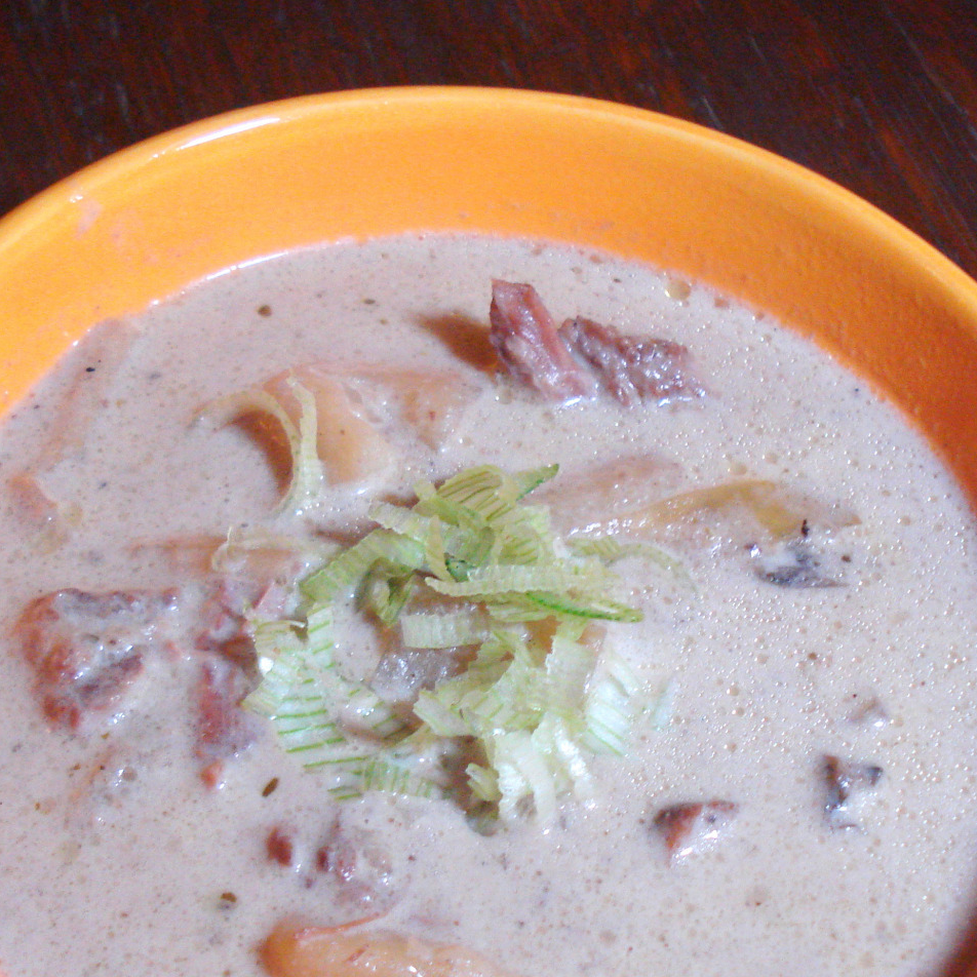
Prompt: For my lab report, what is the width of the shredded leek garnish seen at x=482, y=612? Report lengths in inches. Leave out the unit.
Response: 1.9

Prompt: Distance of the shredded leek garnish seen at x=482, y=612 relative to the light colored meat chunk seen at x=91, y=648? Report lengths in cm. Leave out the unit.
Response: 4.8

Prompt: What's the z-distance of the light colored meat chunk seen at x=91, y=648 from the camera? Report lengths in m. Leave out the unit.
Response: 0.213

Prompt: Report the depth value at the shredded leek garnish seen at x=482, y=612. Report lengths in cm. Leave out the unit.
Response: 21.4

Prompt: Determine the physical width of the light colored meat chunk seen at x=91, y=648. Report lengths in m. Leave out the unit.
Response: 0.020

